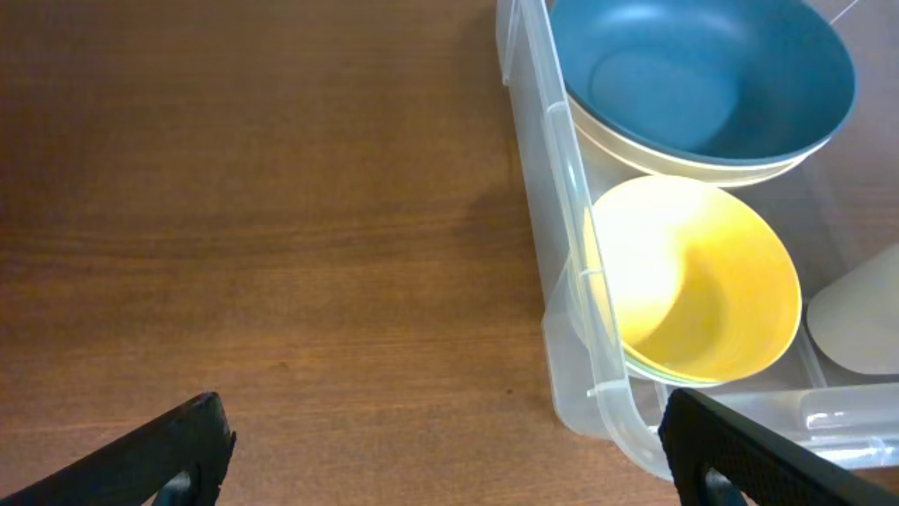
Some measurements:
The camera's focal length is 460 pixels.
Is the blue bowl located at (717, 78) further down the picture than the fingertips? No
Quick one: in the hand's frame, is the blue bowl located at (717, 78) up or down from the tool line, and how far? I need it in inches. 1.6 inches up
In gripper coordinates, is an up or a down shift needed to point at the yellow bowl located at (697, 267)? Down
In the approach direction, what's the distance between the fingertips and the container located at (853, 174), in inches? Roughly 11.3 inches
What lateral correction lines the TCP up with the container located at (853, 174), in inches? 12.8 inches to the right
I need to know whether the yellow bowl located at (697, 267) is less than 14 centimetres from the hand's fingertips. No
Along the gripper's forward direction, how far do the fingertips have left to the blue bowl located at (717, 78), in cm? Roughly 31.9 centimetres
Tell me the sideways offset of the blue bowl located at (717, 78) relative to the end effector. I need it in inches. 8.4 inches to the right
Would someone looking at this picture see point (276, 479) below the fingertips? Yes
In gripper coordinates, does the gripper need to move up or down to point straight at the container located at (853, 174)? Down
